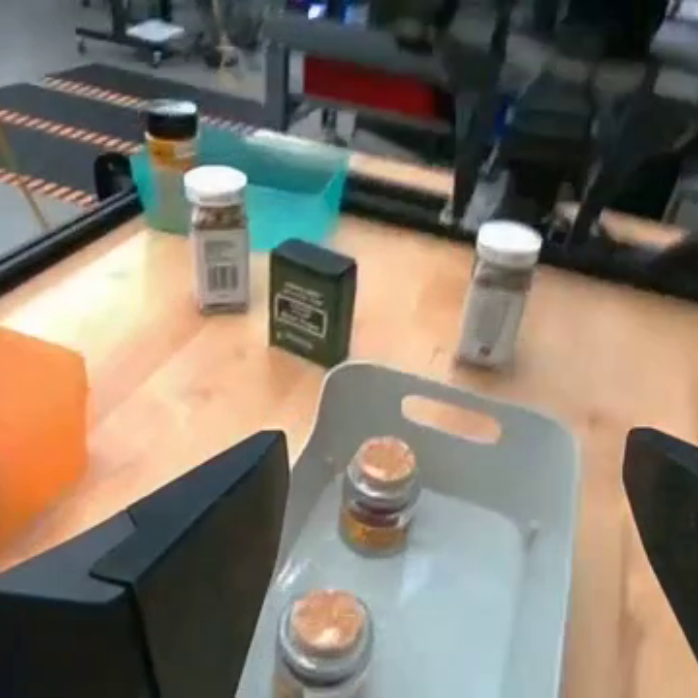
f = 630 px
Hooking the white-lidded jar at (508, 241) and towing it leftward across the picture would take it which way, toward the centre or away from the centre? toward the centre
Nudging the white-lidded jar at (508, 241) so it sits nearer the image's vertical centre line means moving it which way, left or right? left
